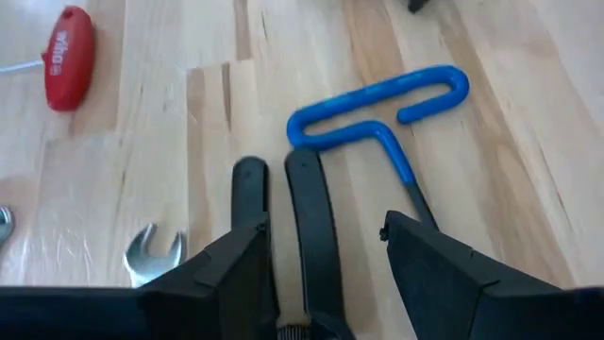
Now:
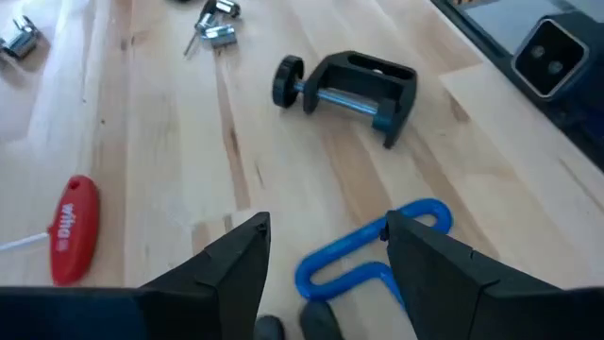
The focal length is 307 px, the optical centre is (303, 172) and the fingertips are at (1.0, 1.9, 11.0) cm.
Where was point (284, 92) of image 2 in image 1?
out of view
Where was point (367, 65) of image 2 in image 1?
out of view
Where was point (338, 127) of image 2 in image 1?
out of view
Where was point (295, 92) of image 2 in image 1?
out of view
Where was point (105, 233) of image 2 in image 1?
[100, 67]
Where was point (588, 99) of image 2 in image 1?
out of view
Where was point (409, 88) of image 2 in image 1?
out of view
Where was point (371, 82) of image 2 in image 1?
out of view
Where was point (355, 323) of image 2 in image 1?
[343, 178]
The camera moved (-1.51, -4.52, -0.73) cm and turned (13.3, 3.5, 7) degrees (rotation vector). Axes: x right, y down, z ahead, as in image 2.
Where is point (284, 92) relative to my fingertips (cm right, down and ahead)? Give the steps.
In image 1: out of view, so can't triangulate
Estimated depth ~ 23.0 cm
Right of the camera = (x - centre x) * depth / focal length = (284 - 303) * 23.0 / 307 = -1.4 cm
Down from the camera = (y - centre y) * depth / focal length = (92 - 172) * 23.0 / 307 = -6.0 cm
From the fingertips = (right, down, depth) - fingertips = (-1.4, -6.0, 23.0) - (1.0, 1.9, 11.0) = (-2.4, -7.9, 12.0) cm
Between the fingers? no
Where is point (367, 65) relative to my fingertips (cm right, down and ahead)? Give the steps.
In image 1: out of view, so can't triangulate
Estimated depth ~ 23.8 cm
Right of the camera = (x - centre x) * depth / focal length = (367 - 303) * 23.8 / 307 = 5.0 cm
Down from the camera = (y - centre y) * depth / focal length = (65 - 172) * 23.8 / 307 = -8.3 cm
From the fingertips = (right, down, depth) - fingertips = (5.0, -8.3, 23.8) - (1.0, 1.9, 11.0) = (4.0, -10.2, 12.8) cm
Between the fingers? no
